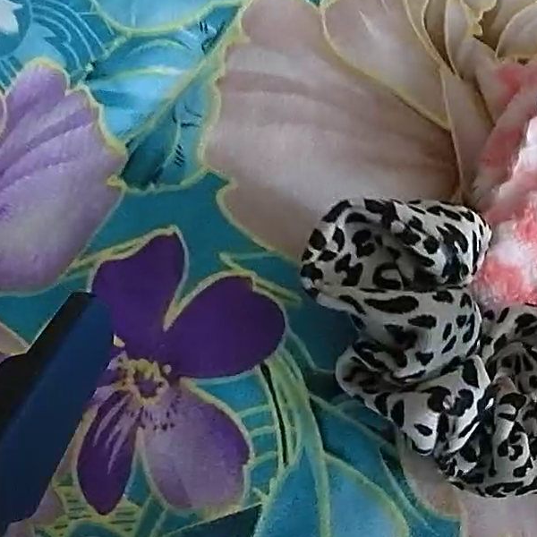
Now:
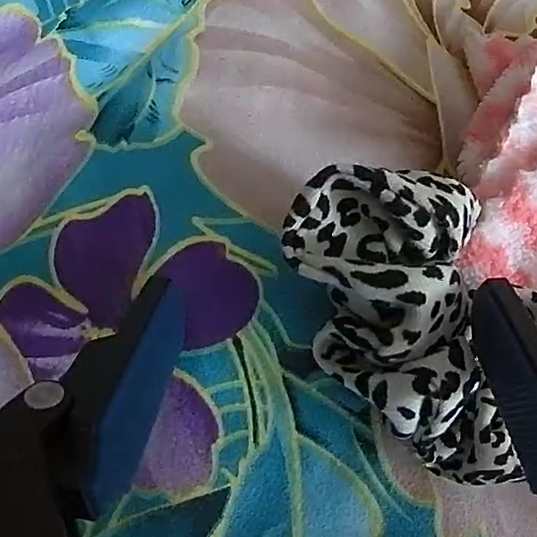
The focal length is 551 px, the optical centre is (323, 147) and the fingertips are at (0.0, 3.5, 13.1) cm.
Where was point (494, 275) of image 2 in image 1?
[512, 294]
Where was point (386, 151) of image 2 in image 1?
[404, 180]
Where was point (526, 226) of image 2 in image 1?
out of view
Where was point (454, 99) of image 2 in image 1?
[468, 126]
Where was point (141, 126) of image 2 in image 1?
[169, 169]
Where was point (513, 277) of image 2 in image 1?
[531, 295]
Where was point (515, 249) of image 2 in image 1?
[531, 268]
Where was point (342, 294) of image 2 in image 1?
[360, 320]
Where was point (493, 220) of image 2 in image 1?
[507, 242]
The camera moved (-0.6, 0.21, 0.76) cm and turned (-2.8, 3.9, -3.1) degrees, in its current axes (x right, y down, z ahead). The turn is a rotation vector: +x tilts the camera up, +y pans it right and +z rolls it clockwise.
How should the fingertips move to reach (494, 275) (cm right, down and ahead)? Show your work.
In image 1: (512, 294)
Lens distortion: too large to triangulate
Estimated depth ≈ 14.4 cm
Right of the camera ≈ 4.7 cm
Down from the camera ≈ 3.5 cm
From the fingertips = (right, down, depth) - fingertips = (4.7, 3.5, 14.4) - (0.0, 3.5, 13.1) = (4.7, 0.0, 1.3) cm
Is that point where the fingertips would close? maybe
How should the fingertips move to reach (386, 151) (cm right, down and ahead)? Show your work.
In image 1: (404, 180)
Lens distortion: small
With the camera's turn undone = (404, 180) rotated by (2.8, -3.9, 3.1) degrees = (365, 156)
Shift in x = 365 - 386 = -21 px
Pixels from centre = 365 - 323 = 42 px
Depth = (focal length * move right - pixels from centre * move ahead) / shift = (551 * (-0.6) - 42 * 0.76) / (-21) = (-330.6 - 31.92) / (-21) = -362.52 / (-21) = 17.3 cm
Right of the camera = (x - centre x) * depth / focal length = (386 - 323) * 17.3 / 551 = 2.0 cm
Down from the camera = (y - centre y) * depth / focal length = (151 - 147) * 17.3 / 551 = 0.1 cm
From the fingertips = (right, down, depth) - fingertips = (2.0, 0.1, 17.3) - (0.0, 3.5, 13.1) = (2.0, -3.4, 4.2) cm
Is that point where the fingertips would close? no
